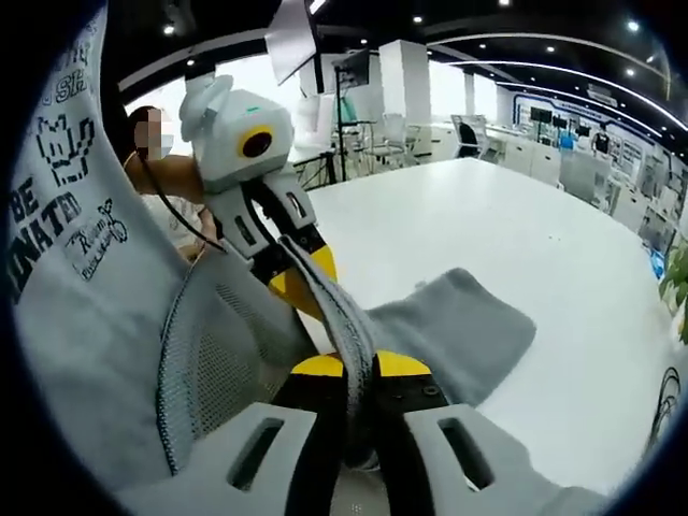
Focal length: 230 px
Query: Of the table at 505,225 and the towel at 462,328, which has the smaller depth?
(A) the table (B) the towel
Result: B
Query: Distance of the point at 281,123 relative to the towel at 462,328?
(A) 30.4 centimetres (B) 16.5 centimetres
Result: A
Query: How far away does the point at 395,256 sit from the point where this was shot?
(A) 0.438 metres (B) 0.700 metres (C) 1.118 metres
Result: A
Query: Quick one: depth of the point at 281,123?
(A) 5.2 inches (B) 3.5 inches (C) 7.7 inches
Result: A
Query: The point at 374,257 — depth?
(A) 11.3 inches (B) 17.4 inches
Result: B
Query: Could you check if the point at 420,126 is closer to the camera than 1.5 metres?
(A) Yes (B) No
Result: B
